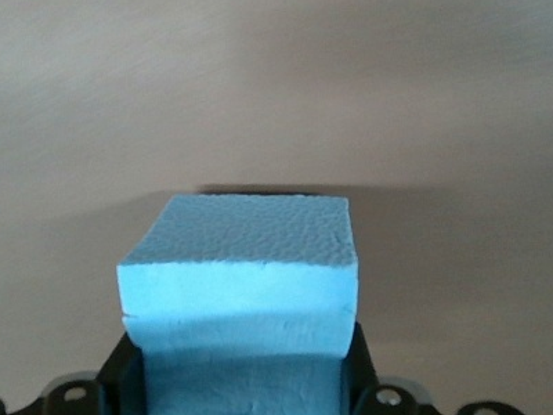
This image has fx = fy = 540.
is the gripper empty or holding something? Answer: Holding something
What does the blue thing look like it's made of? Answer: Some kind of foam
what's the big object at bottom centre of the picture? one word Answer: Block
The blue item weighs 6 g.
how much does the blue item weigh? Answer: 6 g
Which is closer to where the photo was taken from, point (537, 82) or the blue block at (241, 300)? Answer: blue block at (241, 300)
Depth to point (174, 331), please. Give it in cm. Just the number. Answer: 13.3
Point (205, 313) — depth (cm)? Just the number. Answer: 13.0
